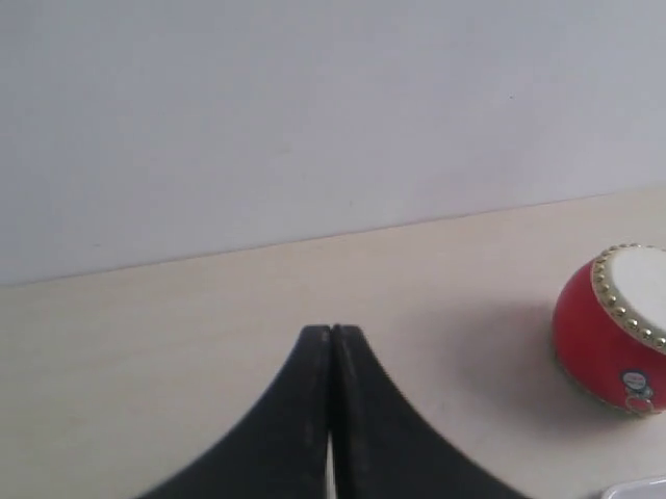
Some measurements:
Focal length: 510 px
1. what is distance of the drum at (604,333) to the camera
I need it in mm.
Approximately 435 mm.
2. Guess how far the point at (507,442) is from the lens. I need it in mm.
Approximately 438 mm.
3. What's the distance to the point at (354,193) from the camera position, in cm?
Approximately 55.8 cm.
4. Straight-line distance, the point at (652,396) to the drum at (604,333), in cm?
Approximately 6.2 cm.
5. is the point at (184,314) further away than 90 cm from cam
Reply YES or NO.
NO.
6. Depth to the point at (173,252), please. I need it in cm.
Approximately 52.8 cm.
